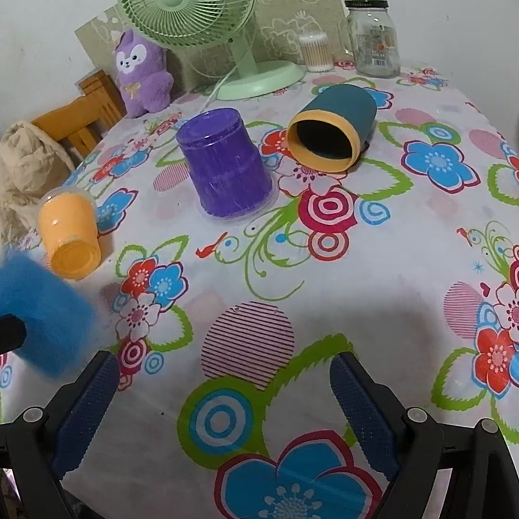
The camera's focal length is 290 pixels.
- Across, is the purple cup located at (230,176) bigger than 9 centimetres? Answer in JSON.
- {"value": false}
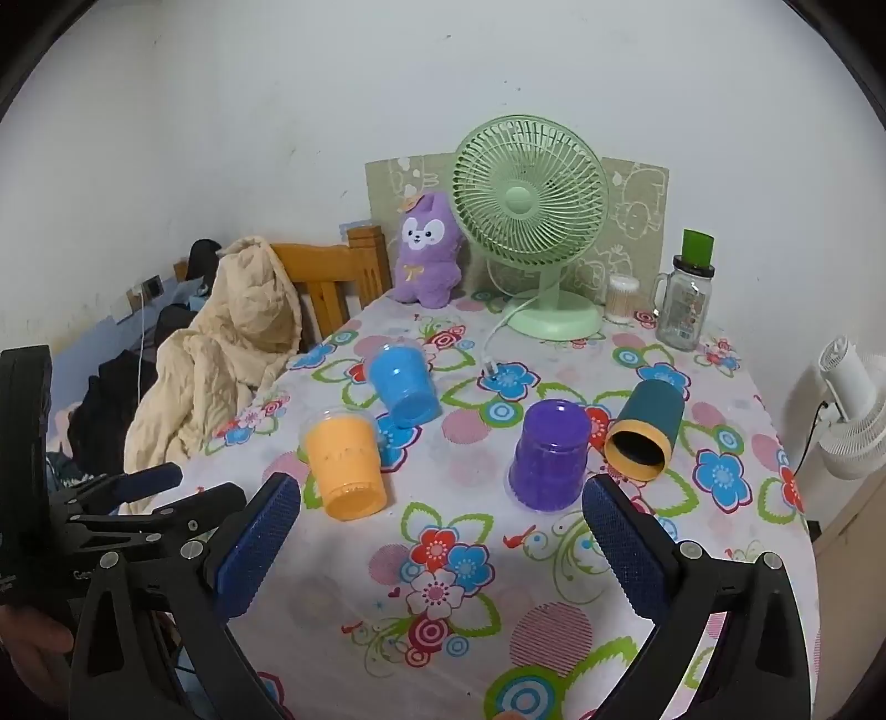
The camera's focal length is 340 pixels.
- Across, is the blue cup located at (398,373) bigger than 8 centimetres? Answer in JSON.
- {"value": false}
